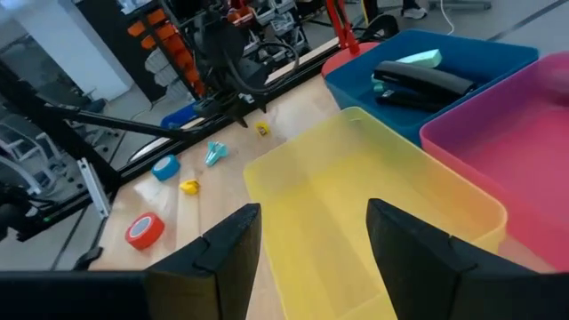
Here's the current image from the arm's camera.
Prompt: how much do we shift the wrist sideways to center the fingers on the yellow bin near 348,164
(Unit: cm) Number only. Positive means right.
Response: 8.1

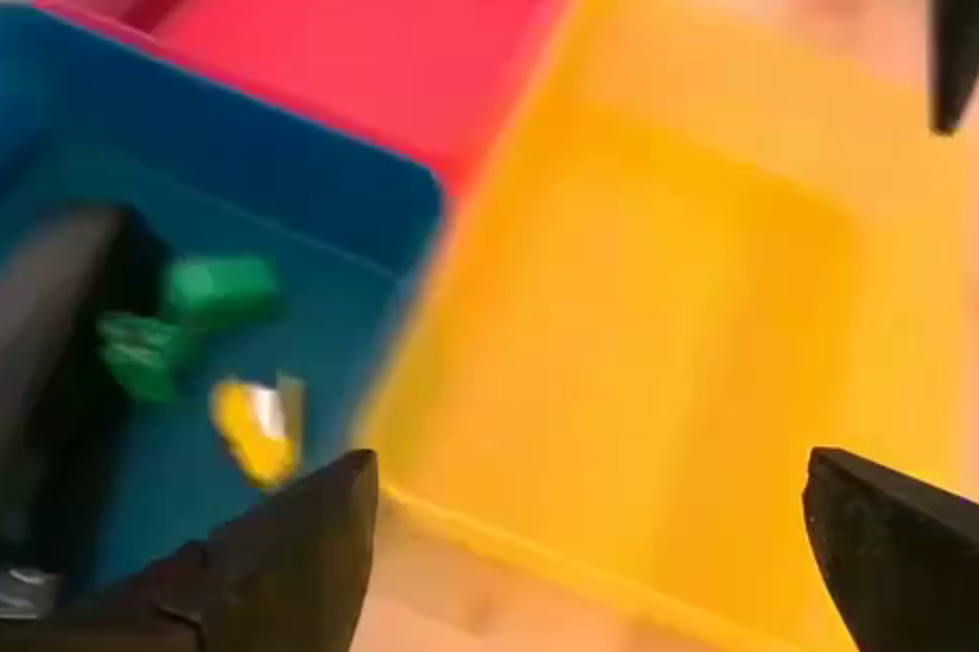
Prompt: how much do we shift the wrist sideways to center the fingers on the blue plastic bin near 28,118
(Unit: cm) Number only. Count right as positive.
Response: -20.6

